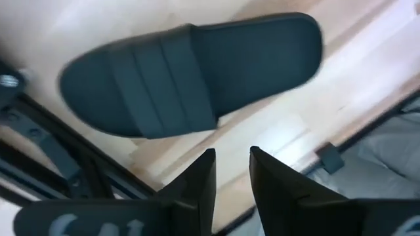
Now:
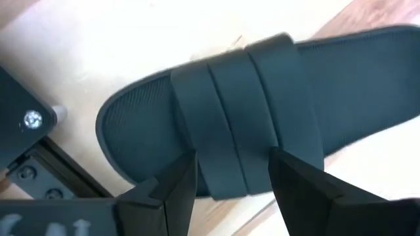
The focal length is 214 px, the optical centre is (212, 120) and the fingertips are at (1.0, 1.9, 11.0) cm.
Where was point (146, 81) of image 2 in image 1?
[92, 55]
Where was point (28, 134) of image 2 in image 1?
[7, 91]
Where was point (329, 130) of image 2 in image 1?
[232, 93]
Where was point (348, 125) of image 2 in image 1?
[251, 89]
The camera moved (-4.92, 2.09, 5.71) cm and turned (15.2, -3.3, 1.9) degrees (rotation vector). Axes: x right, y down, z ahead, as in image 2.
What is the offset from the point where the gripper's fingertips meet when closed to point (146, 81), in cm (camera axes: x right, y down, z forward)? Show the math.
Same point in image 1: (92, 55)
Lens distortion: small
With the camera's turn undone = (92, 55) rotated by (-15.2, 3.3, -1.9) degrees = (111, 118)
Shift in y = 118 - 81 = 37 px
Pixels from centre = 118 - 120 = -2 px
Depth = (focal length * move down - pixels from centre * move ahead) / shift = (214 * 2.09 - (-2) * 5.71) / 37 = (447.26 - (-11.42)) / 37 = 458.68 / 37 = 12.4 cm
Right of the camera = (x - centre x) * depth / focal length = (146 - 212) * 12.4 / 214 = -3.8 cm
Down from the camera = (y - centre y) * depth / focal length = (81 - 120) * 12.4 / 214 = -2.3 cm
From the fingertips = (right, down, depth) - fingertips = (-3.8, -2.3, 12.4) - (1.0, 1.9, 11.0) = (-4.8, -4.2, 1.4) cm
Between the fingers? no
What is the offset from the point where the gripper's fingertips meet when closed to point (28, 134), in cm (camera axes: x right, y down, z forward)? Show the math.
Same point in image 1: (7, 91)
Lens distortion: small
With the camera's turn undone = (7, 91) rotated by (-15.2, 3.3, -1.9) degrees = (29, 154)
Shift in y = 154 - 134 = 20 px
Pixels from centre = 154 - 120 = 34 px
Depth = (focal length * move down - pixels from centre * move ahead) / shift = (214 * 2.09 - 34 * 5.71) / 20 = (447.26 - 194.14) / 20 = 253.12 / 20 = 12.7 cm
Right of the camera ≈ -11.1 cm
Down from the camera ≈ 0.8 cm
From the fingertips = (right, down, depth) - fingertips = (-11.1, 0.8, 12.7) - (1.0, 1.9, 11.0) = (-12.1, -1.1, 1.7) cm
Between the fingers? no
